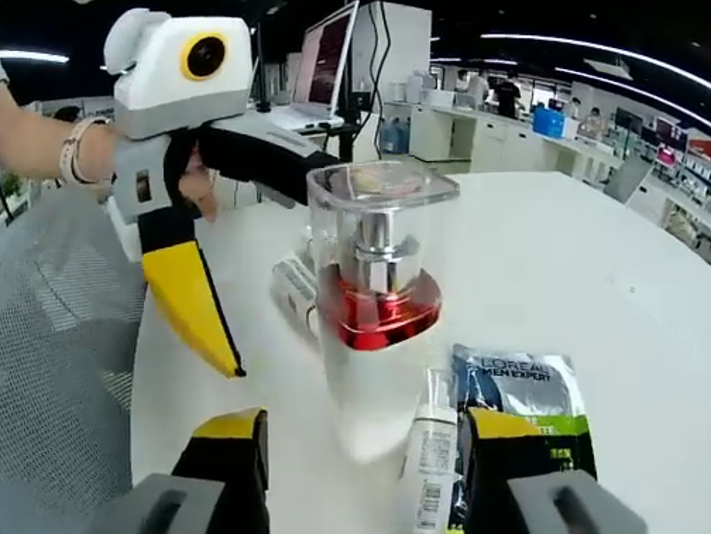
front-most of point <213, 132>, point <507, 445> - Point <507, 445>
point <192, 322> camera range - 3.8 inches
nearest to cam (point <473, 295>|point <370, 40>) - Point <473, 295>
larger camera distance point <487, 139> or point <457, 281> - Point <487, 139>
